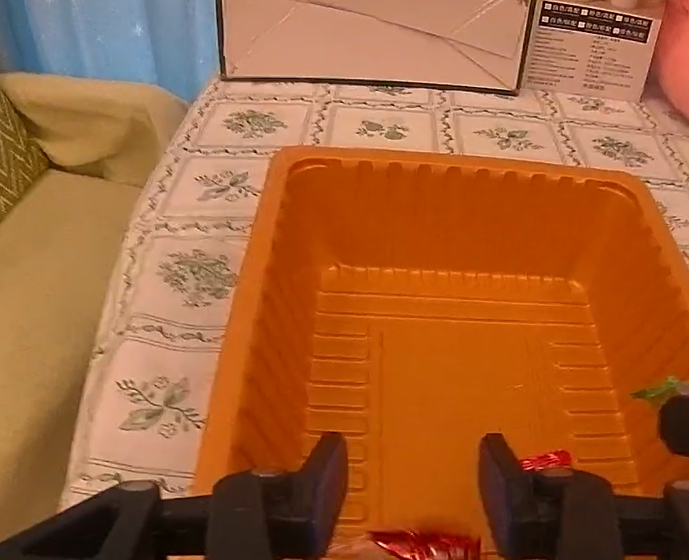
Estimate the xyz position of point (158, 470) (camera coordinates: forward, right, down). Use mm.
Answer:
(258, -87, 86)

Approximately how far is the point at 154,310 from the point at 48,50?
1.017 metres

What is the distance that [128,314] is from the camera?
0.324 m

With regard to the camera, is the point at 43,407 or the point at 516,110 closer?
the point at 516,110

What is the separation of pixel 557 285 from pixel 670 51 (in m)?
0.343

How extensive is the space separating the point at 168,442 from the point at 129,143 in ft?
2.681

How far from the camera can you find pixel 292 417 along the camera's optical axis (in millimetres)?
263

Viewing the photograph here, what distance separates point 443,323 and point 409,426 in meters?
0.070

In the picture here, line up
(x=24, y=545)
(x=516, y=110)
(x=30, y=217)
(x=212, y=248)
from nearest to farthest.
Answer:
(x=24, y=545), (x=212, y=248), (x=516, y=110), (x=30, y=217)

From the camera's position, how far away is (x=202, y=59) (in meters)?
1.003

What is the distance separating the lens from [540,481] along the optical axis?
0.098 metres

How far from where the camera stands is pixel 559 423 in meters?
0.277

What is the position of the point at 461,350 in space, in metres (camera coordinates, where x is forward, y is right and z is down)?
(0.313, 0.062, 0.037)

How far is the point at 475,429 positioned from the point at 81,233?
818 millimetres

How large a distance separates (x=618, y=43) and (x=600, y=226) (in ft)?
0.919

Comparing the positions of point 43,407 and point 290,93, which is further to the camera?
point 43,407

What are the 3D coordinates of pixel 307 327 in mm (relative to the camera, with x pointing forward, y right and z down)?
(311, -20, 24)

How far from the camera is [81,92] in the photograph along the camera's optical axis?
948 mm

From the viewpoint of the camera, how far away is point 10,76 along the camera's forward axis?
982 millimetres

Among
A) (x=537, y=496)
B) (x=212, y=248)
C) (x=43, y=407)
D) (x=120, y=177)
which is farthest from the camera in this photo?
(x=120, y=177)

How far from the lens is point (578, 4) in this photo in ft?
1.564

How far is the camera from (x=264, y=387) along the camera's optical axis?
236mm

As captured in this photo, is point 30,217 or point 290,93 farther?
point 30,217
